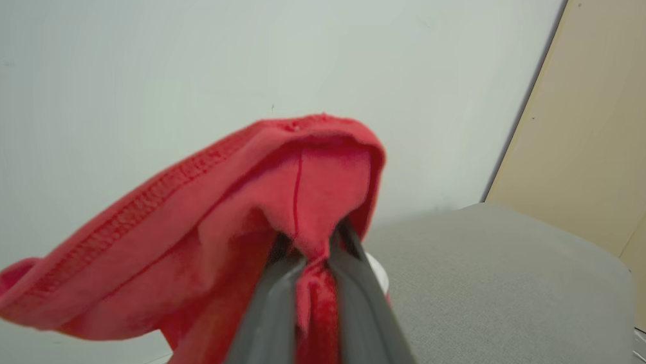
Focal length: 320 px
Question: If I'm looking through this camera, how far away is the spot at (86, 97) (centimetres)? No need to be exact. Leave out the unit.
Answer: 38

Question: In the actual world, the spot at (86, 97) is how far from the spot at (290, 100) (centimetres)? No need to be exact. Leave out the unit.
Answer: 33

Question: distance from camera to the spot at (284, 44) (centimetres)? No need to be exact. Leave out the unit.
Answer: 55

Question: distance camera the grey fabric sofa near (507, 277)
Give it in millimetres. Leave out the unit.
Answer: 694

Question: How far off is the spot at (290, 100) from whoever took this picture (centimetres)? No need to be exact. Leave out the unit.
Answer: 60

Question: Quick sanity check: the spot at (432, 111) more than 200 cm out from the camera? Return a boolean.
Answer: false

